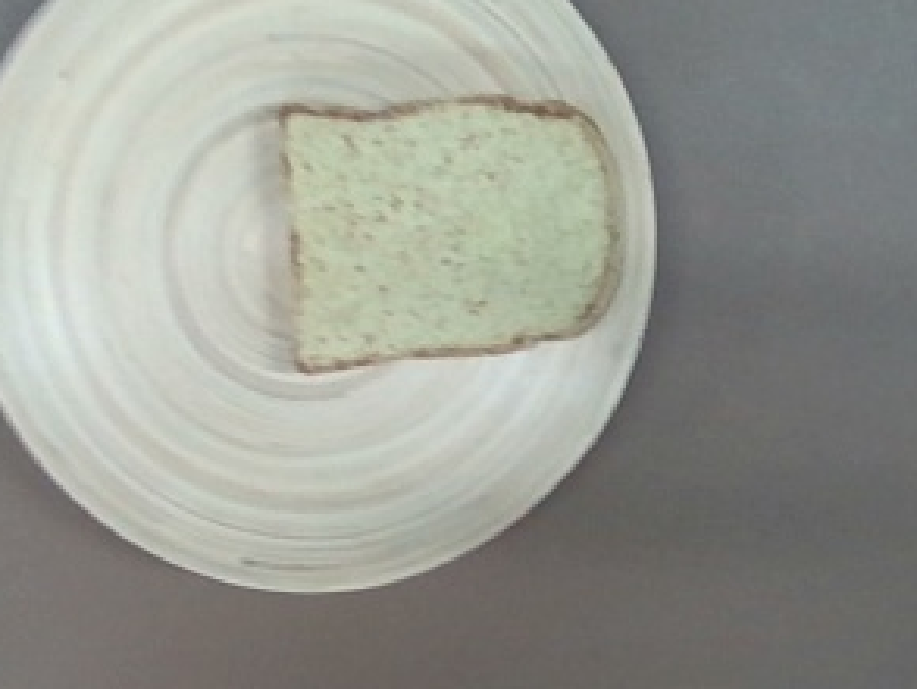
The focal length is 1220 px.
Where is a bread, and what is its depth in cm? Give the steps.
Position in the image: (455, 230)
Endpoints: (291, 240), (616, 219)
Size in pixels = √((616 − 291)² + (240 − 219)²) = 326 px
Real size ≈ 13.9 cm
Distance = focal length × real size / size in pixels = 1220 × 13.9 / 326 = 52.0 cm
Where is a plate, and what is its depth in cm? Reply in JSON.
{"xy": [123, 189], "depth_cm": 53.6}
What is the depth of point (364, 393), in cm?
56.7
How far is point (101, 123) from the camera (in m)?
0.522
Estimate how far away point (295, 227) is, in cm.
53.3
